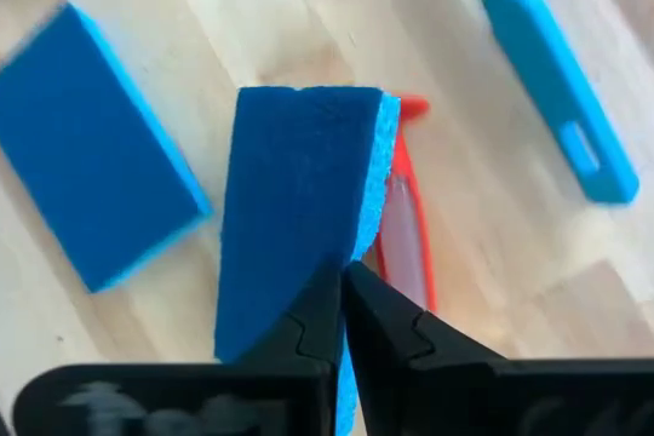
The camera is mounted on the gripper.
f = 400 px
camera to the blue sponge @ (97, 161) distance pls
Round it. It's about 16 centimetres away.
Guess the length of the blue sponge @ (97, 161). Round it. Roughly 10 centimetres at its longest.
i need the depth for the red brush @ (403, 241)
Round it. Depth: 15 centimetres.
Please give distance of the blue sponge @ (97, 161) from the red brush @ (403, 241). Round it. 13 centimetres or so.
